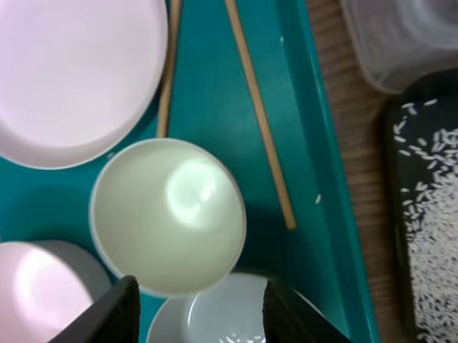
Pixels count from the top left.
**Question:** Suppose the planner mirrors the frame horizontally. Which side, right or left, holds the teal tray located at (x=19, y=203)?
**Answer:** Right.

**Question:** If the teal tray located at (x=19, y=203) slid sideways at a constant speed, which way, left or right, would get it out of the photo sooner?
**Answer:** Left.

